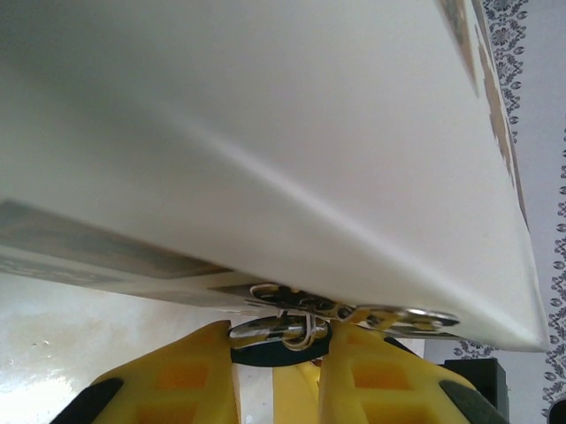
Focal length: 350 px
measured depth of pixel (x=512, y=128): 592 millimetres
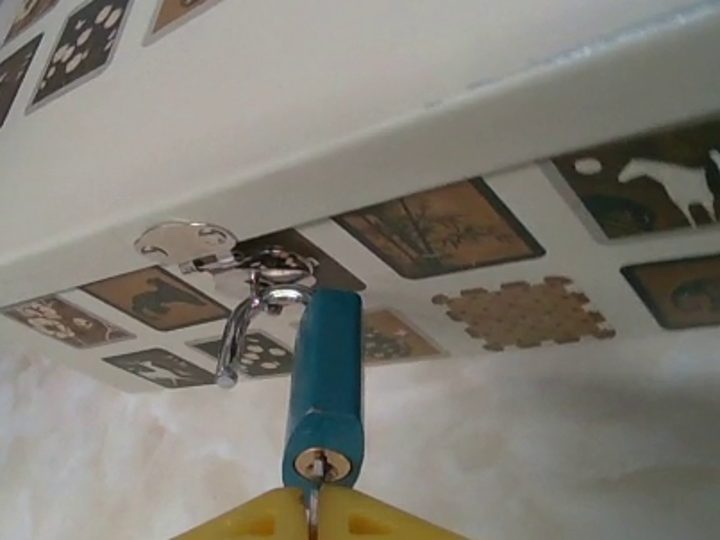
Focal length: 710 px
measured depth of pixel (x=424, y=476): 160 millimetres
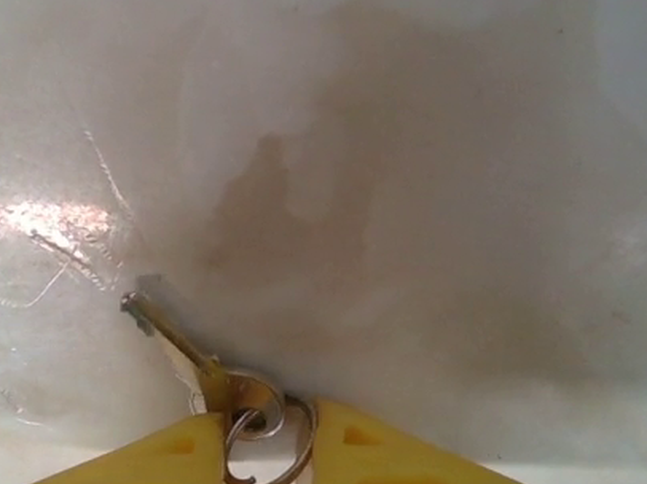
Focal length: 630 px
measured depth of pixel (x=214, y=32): 68 millimetres
